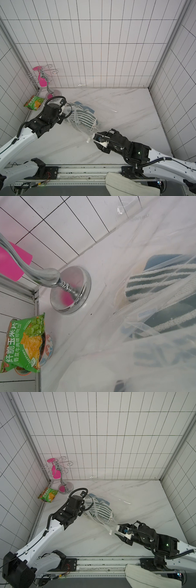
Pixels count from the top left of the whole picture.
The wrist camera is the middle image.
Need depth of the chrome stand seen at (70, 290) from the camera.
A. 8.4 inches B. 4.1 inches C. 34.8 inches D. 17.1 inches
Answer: D
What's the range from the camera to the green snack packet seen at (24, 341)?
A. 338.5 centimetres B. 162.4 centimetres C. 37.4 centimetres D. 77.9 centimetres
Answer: C
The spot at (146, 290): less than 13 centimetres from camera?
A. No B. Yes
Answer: A
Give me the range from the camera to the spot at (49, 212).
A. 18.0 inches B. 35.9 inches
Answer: A
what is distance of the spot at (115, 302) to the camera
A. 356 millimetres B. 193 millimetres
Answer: A
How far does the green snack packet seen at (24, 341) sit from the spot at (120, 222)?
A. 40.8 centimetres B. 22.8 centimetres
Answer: A
